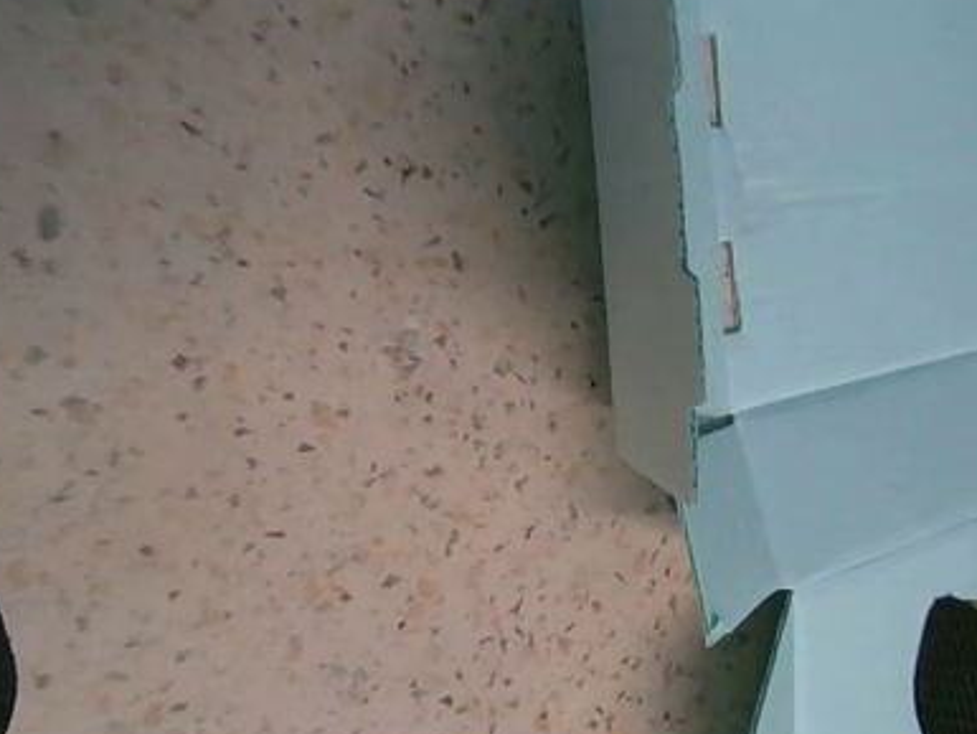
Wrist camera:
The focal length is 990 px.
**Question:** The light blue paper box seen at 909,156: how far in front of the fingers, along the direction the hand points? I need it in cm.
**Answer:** 17.2

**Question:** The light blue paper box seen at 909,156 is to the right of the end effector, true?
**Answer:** yes

